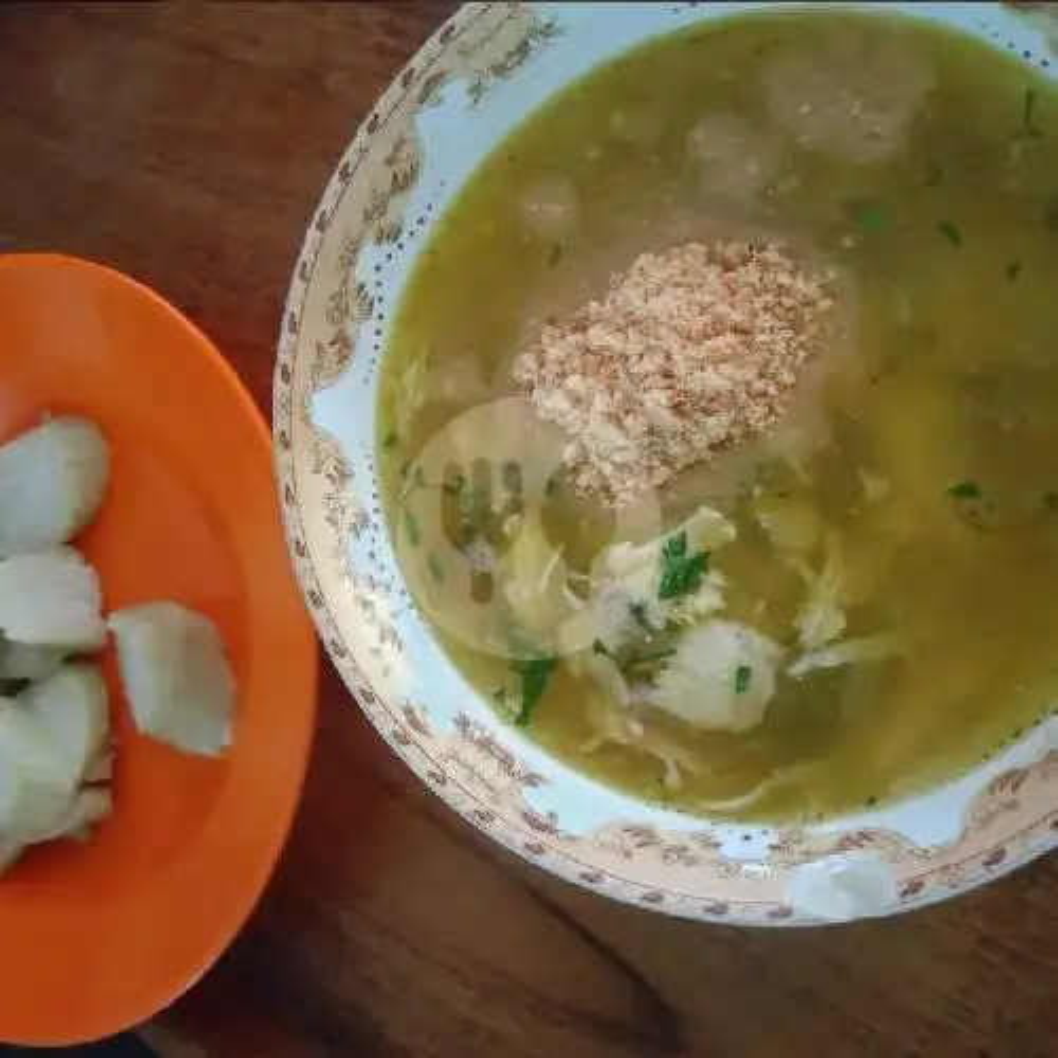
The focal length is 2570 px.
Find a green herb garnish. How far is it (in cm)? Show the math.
Position in the image: (682, 568)
Edges: (676, 597), (686, 534)
Span in the image = √((686 - 676)² + (597 - 534)²) = 64 px
Real span ≈ 1.5 cm
Depth = focal length × real span / span in the image = 2570 × 1.5 / 64 = 60.2 cm
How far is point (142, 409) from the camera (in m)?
0.665
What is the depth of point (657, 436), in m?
0.583
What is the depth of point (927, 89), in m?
0.578
